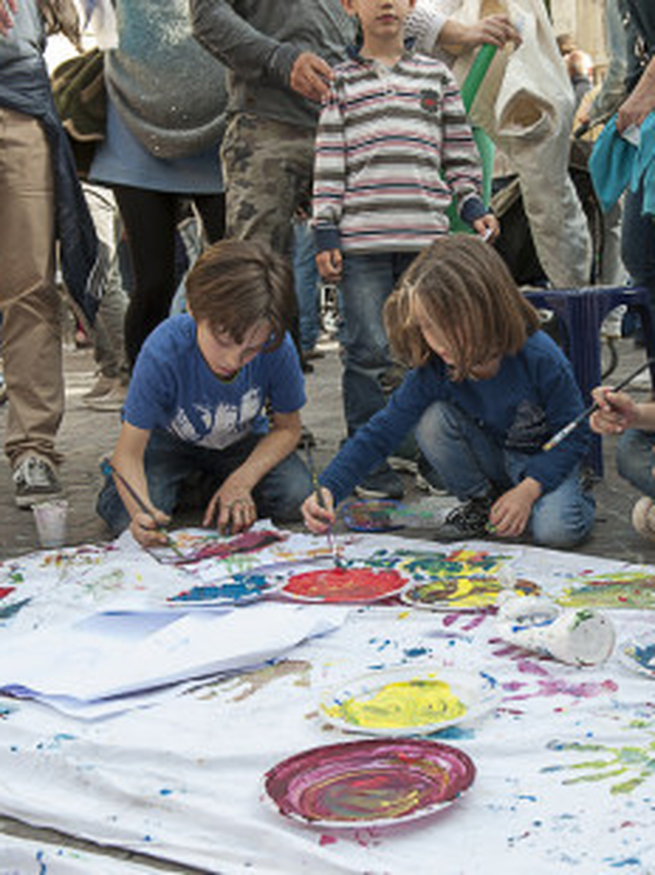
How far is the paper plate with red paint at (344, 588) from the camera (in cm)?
281.8
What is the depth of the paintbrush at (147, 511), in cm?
330.5
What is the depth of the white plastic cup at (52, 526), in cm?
345.3
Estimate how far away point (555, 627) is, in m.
2.242
